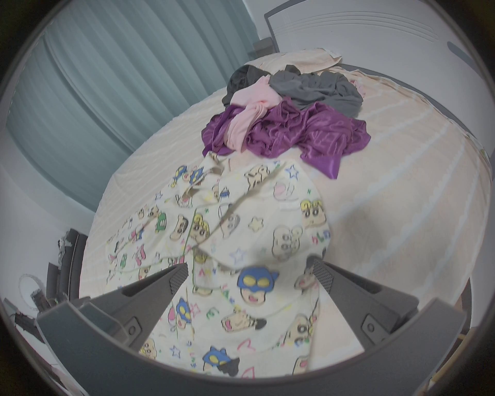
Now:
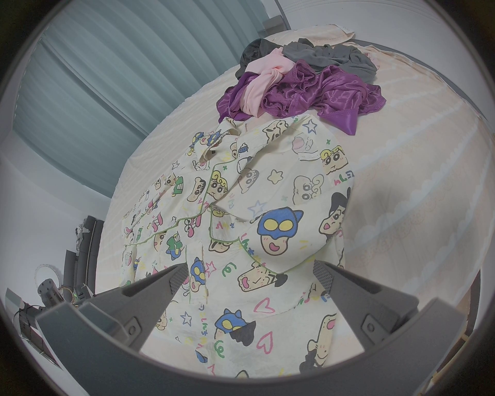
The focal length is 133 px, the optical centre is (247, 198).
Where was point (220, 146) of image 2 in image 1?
[203, 185]
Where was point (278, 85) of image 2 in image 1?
[262, 121]
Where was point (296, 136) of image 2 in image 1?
[278, 181]
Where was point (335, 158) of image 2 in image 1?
[314, 214]
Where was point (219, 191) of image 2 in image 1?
[201, 234]
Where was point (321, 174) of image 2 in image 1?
[300, 225]
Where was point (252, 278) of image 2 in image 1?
[234, 320]
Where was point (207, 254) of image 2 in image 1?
[191, 295]
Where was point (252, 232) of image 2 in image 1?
[232, 284]
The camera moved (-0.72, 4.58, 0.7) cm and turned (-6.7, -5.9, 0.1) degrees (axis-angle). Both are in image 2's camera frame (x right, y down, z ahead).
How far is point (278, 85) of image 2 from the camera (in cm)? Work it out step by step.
Match in image 1: (262, 121)
Lens distortion: too large to triangulate
Depth ≈ 22.2 cm
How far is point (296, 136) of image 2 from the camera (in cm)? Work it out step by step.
Match in image 1: (278, 181)
Lens distortion: too large to triangulate
Depth ≈ 19.8 cm
